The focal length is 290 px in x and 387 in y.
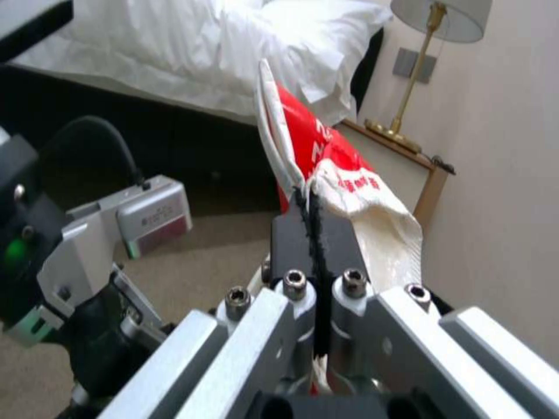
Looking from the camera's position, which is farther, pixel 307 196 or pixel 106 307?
pixel 106 307

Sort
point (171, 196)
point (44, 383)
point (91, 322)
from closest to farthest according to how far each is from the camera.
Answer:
1. point (91, 322)
2. point (171, 196)
3. point (44, 383)

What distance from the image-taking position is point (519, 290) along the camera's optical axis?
1.05m

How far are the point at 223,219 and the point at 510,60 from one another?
1.20 metres

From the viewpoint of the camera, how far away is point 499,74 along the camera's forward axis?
1097 millimetres

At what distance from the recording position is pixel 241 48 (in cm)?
71.7

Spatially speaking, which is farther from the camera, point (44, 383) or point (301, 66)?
point (301, 66)

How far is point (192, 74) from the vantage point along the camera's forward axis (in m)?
0.63

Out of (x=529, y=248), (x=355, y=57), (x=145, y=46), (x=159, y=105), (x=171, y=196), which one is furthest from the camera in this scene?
(x=355, y=57)

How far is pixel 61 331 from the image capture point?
160 mm

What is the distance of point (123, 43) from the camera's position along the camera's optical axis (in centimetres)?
52.3

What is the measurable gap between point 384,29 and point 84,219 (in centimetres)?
150.4

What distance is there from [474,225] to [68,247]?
4.394 ft

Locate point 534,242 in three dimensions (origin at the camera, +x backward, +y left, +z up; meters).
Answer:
(-1.025, -0.934, -0.092)

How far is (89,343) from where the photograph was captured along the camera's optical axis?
0.16m

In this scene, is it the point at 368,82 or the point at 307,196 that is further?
the point at 368,82

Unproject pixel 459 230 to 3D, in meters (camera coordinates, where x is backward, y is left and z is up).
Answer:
(-1.169, -0.749, -0.066)

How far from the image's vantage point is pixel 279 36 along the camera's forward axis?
860mm

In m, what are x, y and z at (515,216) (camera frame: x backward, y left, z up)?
(-1.061, -0.893, -0.022)

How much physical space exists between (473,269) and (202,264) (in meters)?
1.05

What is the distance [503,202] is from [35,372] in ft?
4.67

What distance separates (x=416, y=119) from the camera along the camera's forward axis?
50.33 inches

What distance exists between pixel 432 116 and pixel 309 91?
667mm
